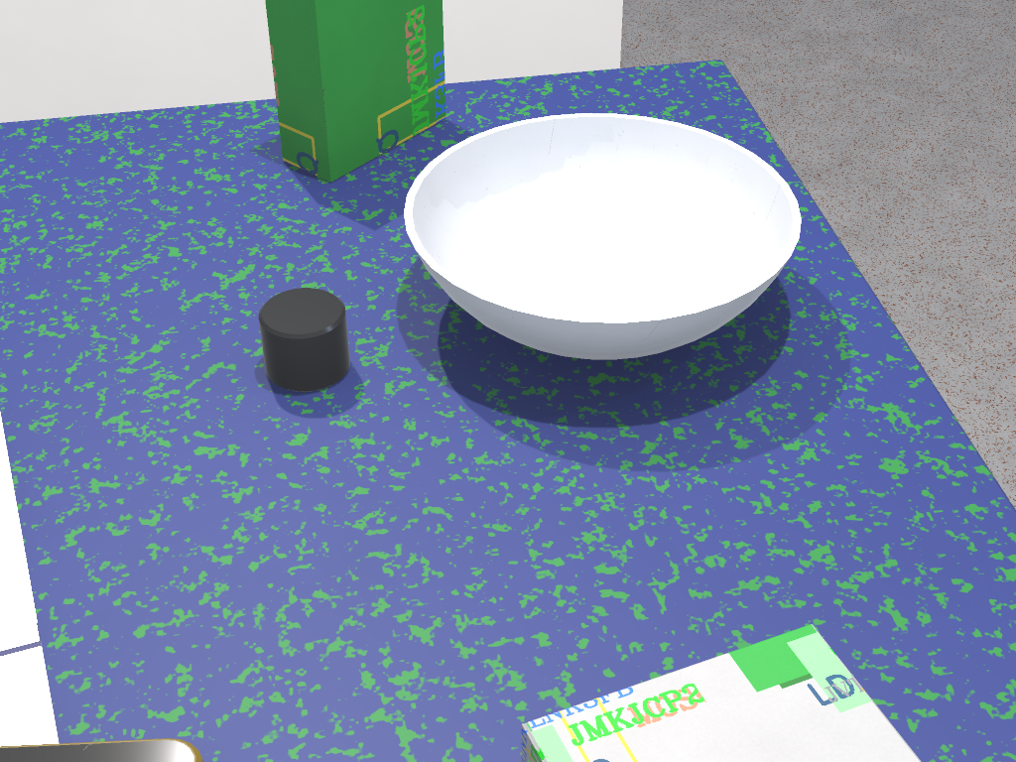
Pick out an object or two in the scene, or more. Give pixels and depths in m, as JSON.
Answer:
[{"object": "cylinder", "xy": [305, 339], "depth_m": 0.520}]

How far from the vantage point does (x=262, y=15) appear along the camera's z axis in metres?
0.930

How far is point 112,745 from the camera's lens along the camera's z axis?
40.2 centimetres

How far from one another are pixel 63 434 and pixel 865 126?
1.687m

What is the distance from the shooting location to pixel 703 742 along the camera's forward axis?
13.05 inches

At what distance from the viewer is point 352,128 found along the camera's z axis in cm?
64.4

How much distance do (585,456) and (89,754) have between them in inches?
7.39

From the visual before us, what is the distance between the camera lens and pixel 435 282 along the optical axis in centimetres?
58.9

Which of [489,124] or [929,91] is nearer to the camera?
[489,124]

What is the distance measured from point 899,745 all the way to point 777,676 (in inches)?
1.21

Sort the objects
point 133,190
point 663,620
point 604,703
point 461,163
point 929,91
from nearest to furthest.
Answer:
point 604,703 < point 663,620 < point 461,163 < point 133,190 < point 929,91

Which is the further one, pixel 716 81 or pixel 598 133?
pixel 716 81

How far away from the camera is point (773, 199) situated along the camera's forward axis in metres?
0.566

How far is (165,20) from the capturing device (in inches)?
36.26

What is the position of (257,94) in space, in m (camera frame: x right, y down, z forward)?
(-0.158, -0.181, 0.961)

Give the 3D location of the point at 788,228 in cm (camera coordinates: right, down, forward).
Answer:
(10.0, -5.4, 54.5)

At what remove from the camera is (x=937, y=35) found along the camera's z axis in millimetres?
2260

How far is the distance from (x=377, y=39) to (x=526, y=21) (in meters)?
0.347
